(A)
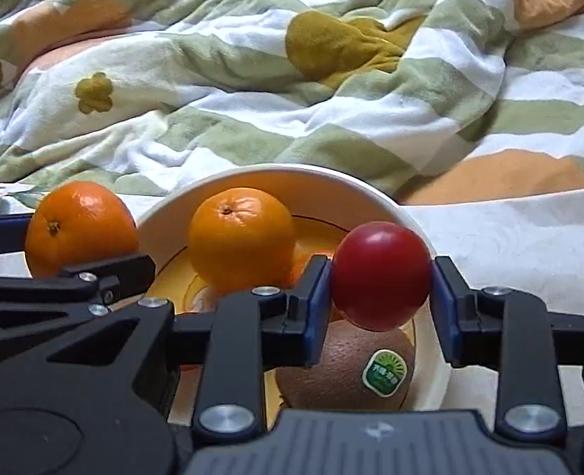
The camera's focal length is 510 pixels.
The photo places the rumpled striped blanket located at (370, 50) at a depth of 595 mm.
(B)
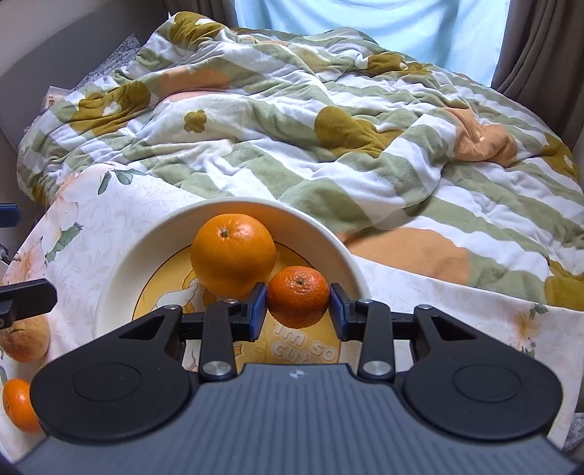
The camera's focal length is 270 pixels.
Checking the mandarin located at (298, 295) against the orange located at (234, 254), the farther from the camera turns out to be the orange.
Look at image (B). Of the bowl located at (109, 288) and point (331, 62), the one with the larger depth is point (331, 62).
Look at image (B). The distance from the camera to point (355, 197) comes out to 391 mm.
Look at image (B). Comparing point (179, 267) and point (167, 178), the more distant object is point (167, 178).
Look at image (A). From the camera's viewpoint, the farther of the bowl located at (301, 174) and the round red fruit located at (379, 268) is the bowl.
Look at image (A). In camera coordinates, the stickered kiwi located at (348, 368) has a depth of 211 mm.
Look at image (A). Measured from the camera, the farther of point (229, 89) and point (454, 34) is point (229, 89).
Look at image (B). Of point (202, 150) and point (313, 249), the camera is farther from point (202, 150).
